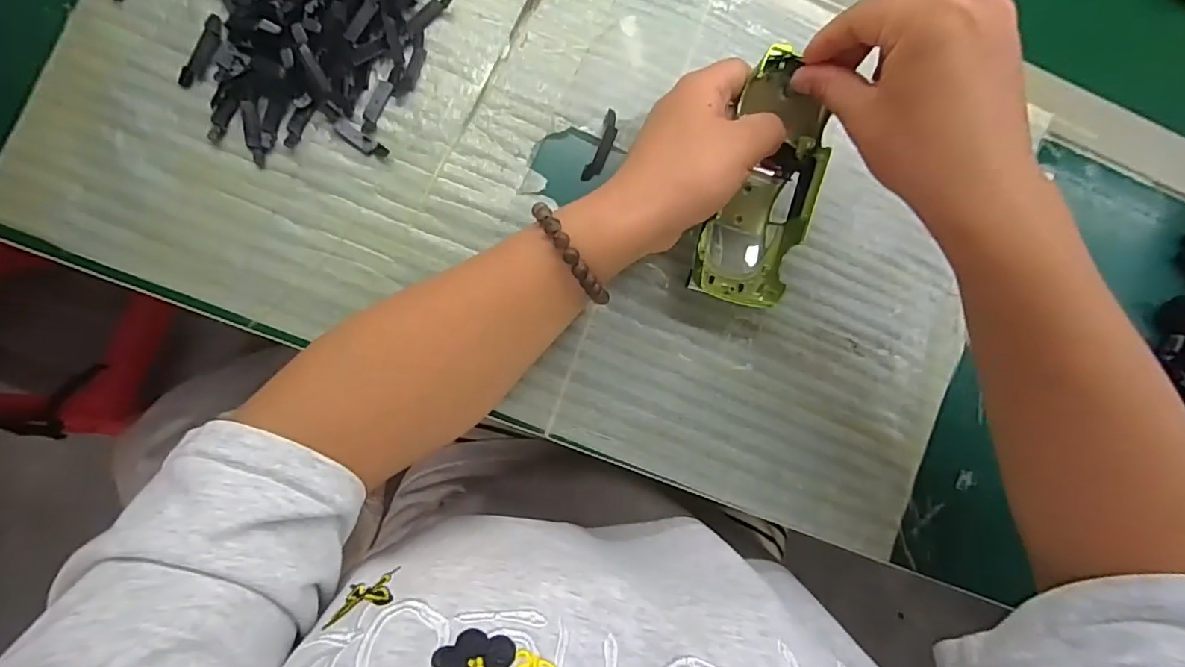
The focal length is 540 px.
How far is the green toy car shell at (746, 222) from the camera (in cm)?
30.5
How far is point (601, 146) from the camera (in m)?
0.314
